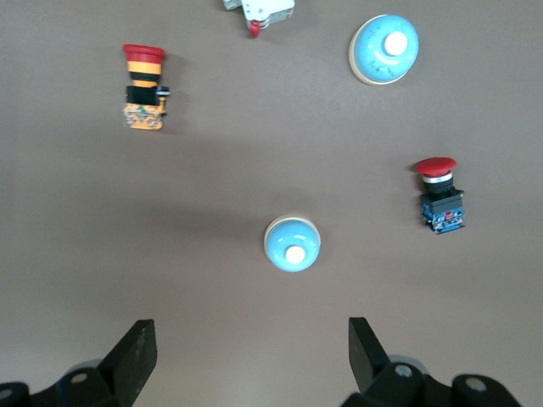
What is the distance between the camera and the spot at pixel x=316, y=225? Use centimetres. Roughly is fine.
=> 38 cm
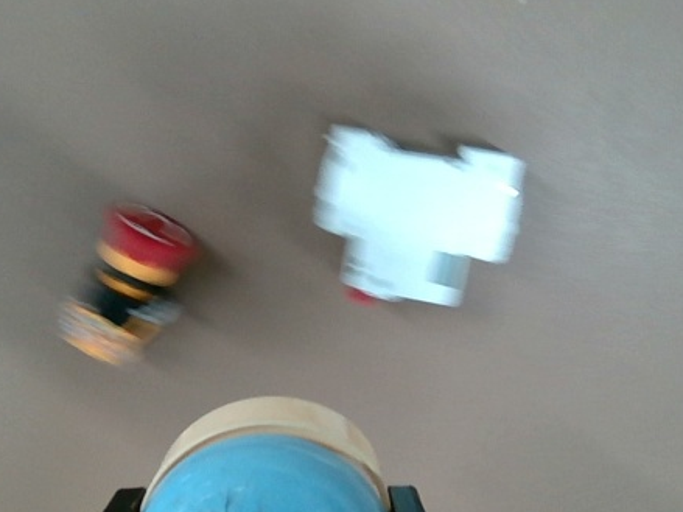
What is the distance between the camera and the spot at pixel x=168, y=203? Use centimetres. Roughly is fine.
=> 30 cm
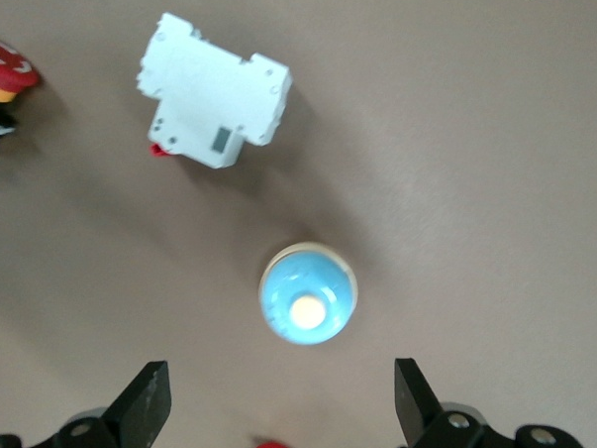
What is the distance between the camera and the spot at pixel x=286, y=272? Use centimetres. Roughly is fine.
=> 23 cm
